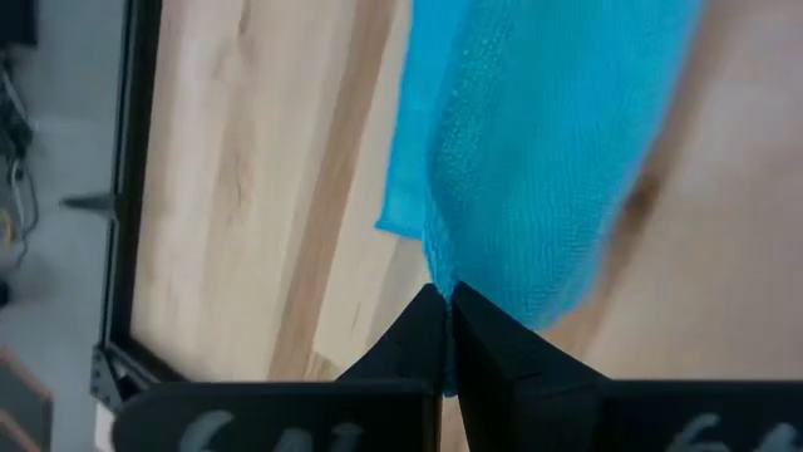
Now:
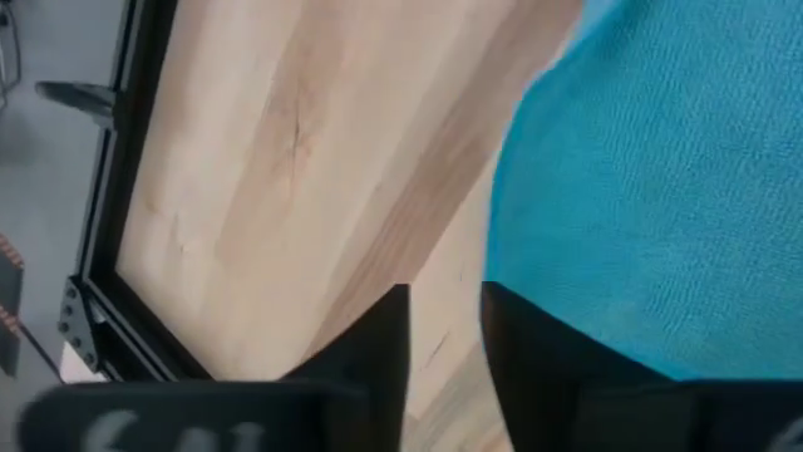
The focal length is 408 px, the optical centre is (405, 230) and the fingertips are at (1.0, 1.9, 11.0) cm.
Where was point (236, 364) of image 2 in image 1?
[228, 380]
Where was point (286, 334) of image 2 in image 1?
[257, 342]
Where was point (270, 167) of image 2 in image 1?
[226, 221]
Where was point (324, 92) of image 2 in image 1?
[250, 158]
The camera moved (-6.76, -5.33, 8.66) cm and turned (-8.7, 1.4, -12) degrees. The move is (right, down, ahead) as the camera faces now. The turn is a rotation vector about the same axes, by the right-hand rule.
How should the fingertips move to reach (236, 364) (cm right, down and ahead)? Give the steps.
Same point in image 1: (228, 380)
Lens distortion: small
Corrected for the turn = (228, 380) rotated by (8.7, -1.4, 12) degrees = (202, 275)
Shift in y = 275 - 364 = -89 px
Pixels from centre = 275 - 230 = 45 px
Depth = (focal length × move down - pixels from centre × move ahead) / shift = (408 × (-5.33) - 45 × 8.66) / (-89) = (-2174.64 - 389.7) / (-89) = -2564.34 / (-89) = 28.8 cm
Right of the camera ≈ -12.0 cm
Down from the camera ≈ 9.6 cm
Offset = (right, down, depth) - fingertips = (-12.0, 9.6, 28.8) - (1.0, 1.9, 11.0) = (-13.0, 7.7, 17.8) cm
Between the fingers? no
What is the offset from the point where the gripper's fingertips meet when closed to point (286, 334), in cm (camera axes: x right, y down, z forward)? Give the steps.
Same point in image 1: (257, 342)
Lens distortion: small
Corrected for the turn = (257, 342) rotated by (8.7, -1.4, 12) degrees = (236, 245)
Shift in y = 245 - 334 = -89 px
Pixels from centre = 245 - 230 = 15 px
Depth = (focal length × move down - pixels from centre × move ahead) / shift = (408 × (-5.33) - 15 × 8.66) / (-89) = (-2174.64 - 129.9) / (-89) = -2304.54 / (-89) = 25.9 cm
Right of the camera = (x - centre x) × depth / focal length = (286 - 405) × 25.9 / 408 = -7.6 cm
Down from the camera = (y - centre y) × depth / focal length = (334 - 230) × 25.9 / 408 = 6.6 cm
Offset = (right, down, depth) - fingertips = (-7.6, 6.6, 25.9) - (1.0, 1.9, 11.0) = (-8.6, 4.7, 14.9) cm
Between the fingers? no
